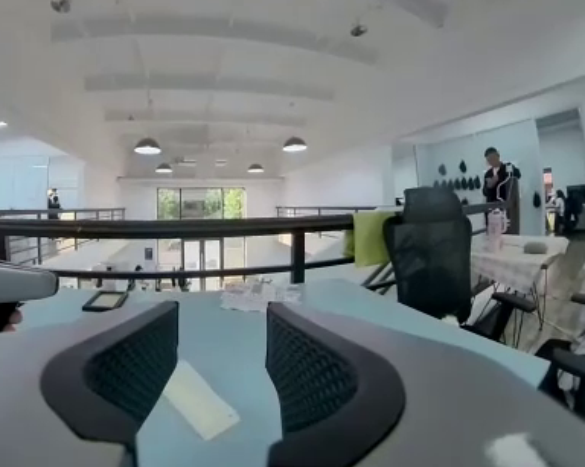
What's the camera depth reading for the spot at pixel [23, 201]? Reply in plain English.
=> Its depth is about 2.72 meters.
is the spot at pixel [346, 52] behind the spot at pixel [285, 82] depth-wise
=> No
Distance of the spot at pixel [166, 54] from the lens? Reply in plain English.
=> The spot at pixel [166, 54] sits about 2.71 meters away.
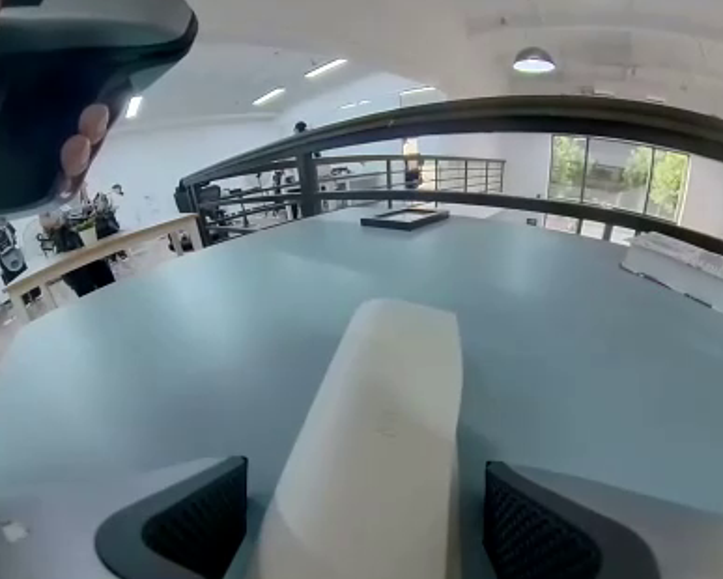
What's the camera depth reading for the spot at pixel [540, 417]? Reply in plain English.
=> Its depth is about 0.12 meters.
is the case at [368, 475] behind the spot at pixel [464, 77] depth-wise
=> No
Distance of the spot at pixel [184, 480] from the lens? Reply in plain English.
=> The spot at pixel [184, 480] sits about 0.05 meters away.
